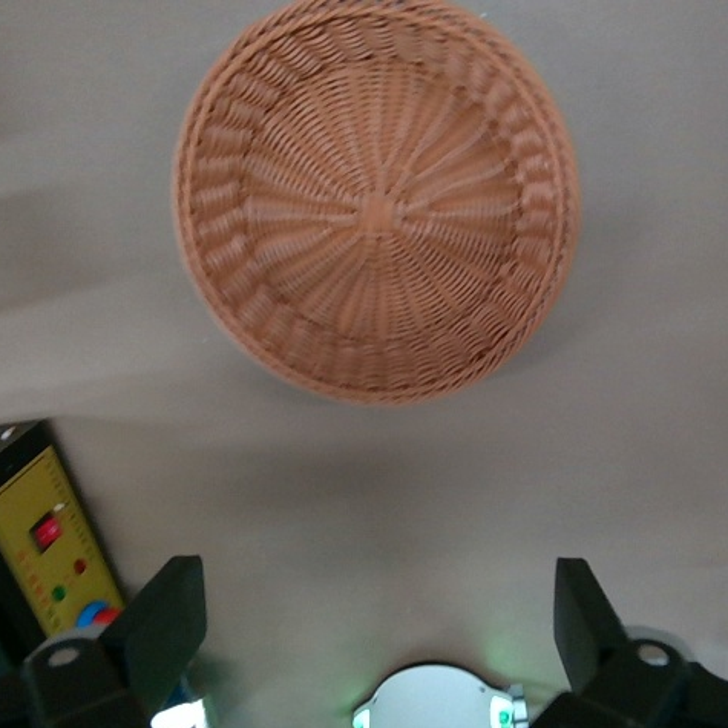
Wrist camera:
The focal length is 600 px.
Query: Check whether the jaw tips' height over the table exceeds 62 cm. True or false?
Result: False
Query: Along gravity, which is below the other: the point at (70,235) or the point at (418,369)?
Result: point at (70,235)
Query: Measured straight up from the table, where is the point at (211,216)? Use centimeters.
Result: 3.5
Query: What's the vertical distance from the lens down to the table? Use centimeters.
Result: 49.5
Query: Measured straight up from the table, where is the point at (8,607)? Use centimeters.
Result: 12.4
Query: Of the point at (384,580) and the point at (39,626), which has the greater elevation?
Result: point at (39,626)
